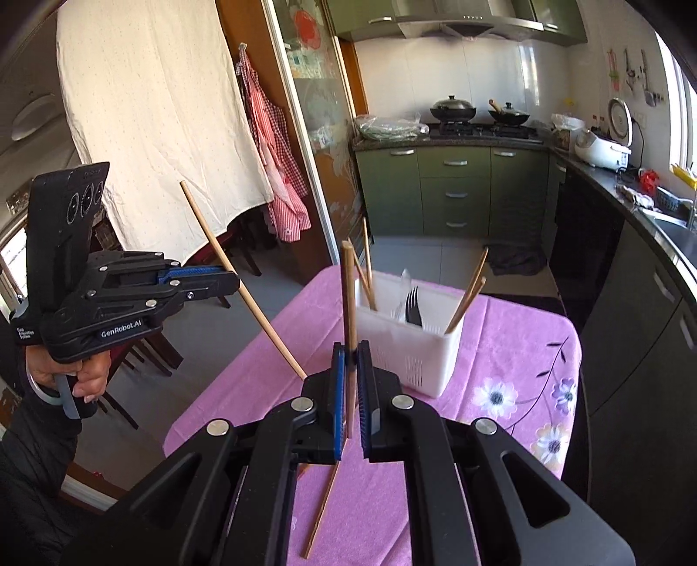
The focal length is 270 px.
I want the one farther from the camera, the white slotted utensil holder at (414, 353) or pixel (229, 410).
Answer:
Pixel (229, 410)
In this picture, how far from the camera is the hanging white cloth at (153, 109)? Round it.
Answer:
0.63 m
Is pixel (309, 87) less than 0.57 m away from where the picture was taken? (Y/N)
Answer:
N
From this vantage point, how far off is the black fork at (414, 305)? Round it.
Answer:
0.32 m
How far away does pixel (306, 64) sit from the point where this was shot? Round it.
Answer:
1.03 m
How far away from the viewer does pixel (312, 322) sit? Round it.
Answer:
0.53 m
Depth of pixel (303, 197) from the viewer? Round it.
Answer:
1.28 m
